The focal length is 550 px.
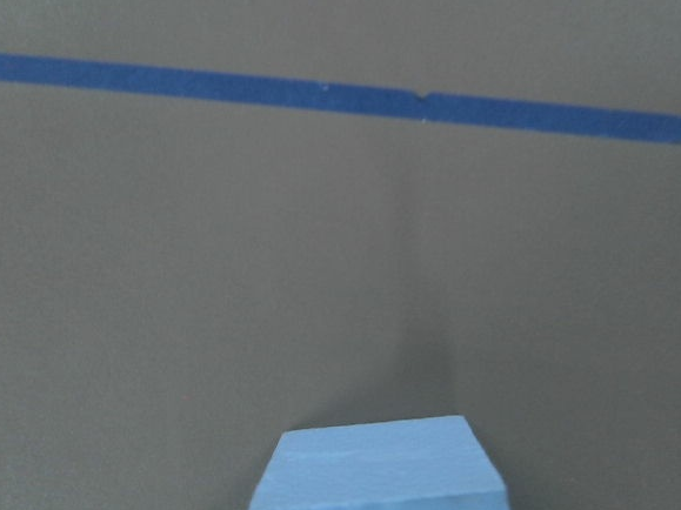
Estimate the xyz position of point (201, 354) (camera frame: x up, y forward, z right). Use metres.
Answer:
(-0.034, 0.188, -0.048)

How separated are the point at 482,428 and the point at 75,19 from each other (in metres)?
0.199

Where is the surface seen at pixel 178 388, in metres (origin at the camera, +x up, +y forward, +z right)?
(-0.046, 0.189, -0.056)

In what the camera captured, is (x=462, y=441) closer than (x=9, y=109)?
Yes

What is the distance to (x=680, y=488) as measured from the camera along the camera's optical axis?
0.589 feet

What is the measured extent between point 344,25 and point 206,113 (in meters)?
0.056

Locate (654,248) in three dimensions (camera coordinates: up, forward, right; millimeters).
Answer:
(2, 181, 105)

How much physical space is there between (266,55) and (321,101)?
0.082 feet

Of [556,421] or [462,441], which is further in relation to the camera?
[556,421]

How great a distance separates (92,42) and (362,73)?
95 mm

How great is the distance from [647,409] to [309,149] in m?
0.143

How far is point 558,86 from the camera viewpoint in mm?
183

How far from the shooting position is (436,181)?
0.184 metres

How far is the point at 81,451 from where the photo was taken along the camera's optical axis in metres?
0.190

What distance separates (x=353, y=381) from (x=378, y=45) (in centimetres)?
11.5

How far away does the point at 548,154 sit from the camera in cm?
18.3

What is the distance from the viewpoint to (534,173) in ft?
0.600

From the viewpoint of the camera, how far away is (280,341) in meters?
0.187

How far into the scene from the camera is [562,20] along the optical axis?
18.3 cm

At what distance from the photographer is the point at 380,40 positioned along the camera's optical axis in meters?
0.186
